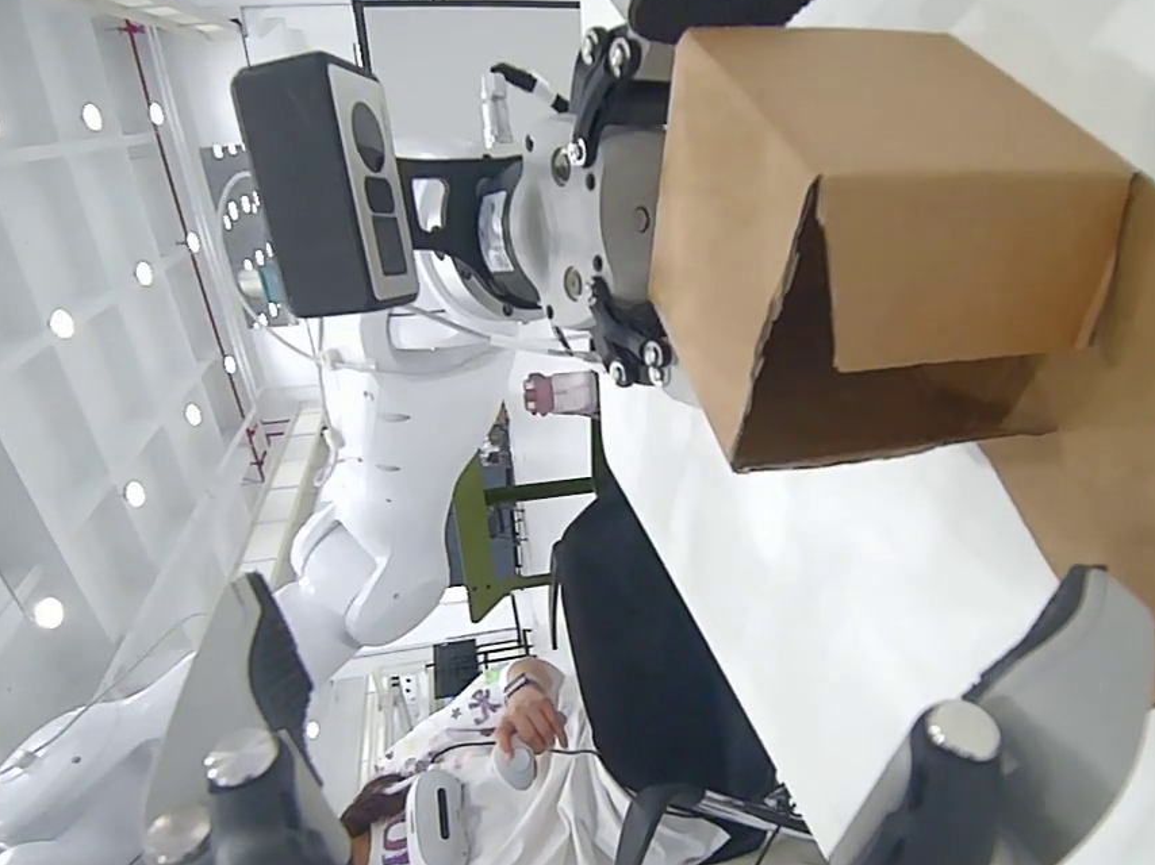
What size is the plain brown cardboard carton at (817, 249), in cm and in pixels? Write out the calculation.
Actual size: about 11.3 cm
Edges: (653, 249), (1113, 249)
Size in the image = 1113 - 653 = 460 px
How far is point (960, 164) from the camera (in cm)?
12.0
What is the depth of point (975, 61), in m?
0.16
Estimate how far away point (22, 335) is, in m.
4.39
